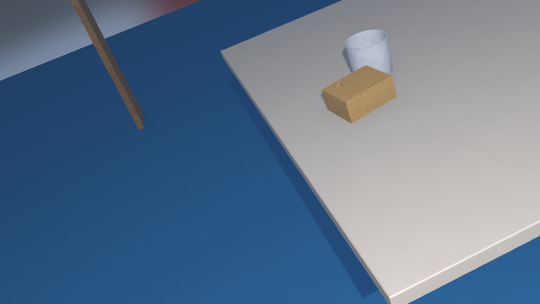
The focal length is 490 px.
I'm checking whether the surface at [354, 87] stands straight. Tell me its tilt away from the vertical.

90°.

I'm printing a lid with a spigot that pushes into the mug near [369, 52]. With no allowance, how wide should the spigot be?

9.4 cm.

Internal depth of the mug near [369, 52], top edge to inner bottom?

8.9 cm.

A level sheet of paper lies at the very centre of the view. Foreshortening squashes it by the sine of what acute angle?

33°.

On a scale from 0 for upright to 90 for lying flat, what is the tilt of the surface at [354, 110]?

0°.

